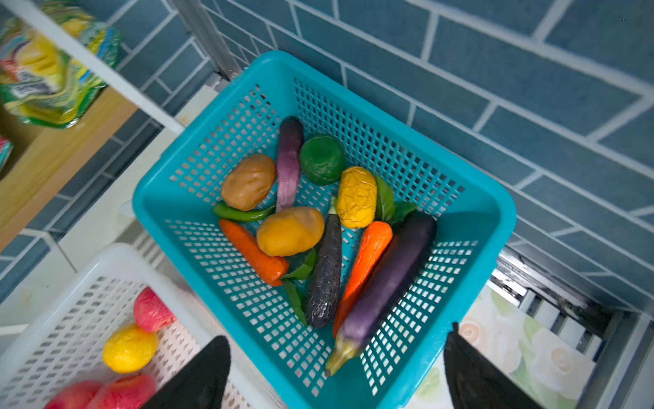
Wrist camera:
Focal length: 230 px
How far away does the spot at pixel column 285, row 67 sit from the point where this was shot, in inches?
Around 12.0in
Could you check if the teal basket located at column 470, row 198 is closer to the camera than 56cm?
Yes
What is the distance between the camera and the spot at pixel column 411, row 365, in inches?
Around 7.5in
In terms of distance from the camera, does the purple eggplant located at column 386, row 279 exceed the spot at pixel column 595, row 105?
Yes
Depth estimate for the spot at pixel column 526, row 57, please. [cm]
Around 14.4cm
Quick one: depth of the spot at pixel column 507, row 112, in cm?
Around 17.9cm
